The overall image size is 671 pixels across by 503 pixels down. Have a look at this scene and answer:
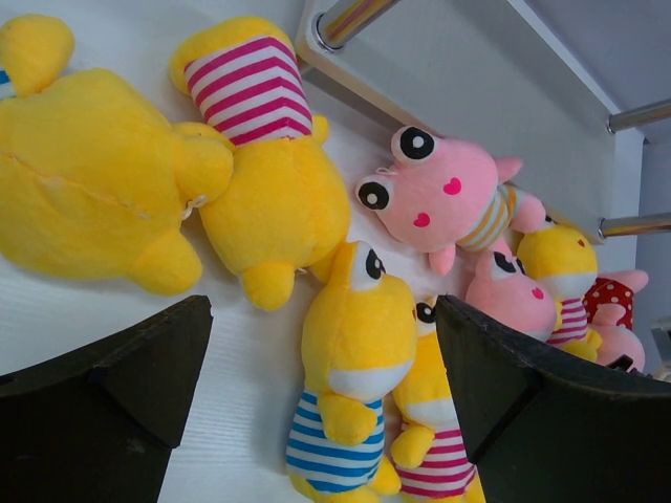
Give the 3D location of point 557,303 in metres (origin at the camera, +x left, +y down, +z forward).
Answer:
(-0.262, 0.055, 0.488)

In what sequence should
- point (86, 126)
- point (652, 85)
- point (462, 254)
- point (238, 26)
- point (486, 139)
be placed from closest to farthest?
point (86, 126)
point (238, 26)
point (486, 139)
point (462, 254)
point (652, 85)

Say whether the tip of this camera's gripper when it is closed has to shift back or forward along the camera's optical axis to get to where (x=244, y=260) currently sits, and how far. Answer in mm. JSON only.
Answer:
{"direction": "forward", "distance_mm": 118}

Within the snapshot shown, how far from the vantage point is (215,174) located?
232 millimetres

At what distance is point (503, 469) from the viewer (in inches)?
3.62

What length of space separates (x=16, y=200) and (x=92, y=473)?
0.163 meters

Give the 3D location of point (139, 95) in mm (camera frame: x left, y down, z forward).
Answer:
(107, -87, 220)

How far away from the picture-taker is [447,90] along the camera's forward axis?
37.7cm

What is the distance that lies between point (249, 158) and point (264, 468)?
9.52 inches

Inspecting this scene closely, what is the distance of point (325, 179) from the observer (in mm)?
279

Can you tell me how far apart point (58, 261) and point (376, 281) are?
19.6cm

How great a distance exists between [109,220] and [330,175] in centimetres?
14.2

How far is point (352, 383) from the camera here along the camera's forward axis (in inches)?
11.01

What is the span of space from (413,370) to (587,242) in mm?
304

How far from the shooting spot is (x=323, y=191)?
0.275m

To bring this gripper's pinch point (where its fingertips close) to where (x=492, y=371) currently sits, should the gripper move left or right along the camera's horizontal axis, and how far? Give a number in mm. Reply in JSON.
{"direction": "right", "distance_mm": 43}

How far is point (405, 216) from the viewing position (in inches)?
14.36

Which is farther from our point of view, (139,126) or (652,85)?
(652,85)

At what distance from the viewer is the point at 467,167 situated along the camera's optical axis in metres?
0.348

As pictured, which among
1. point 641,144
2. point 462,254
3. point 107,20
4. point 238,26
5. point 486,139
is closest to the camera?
point 238,26

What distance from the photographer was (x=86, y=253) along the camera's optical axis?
206 millimetres

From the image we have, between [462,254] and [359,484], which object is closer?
[359,484]

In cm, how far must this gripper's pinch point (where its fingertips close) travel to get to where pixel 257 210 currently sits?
12.2

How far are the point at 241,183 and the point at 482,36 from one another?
320mm

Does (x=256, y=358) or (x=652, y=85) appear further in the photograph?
(x=652, y=85)

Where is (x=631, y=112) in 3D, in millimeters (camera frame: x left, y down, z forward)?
(-399, -197, 552)

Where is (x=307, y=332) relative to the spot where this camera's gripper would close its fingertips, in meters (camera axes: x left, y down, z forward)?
(0.017, 0.040, 0.155)
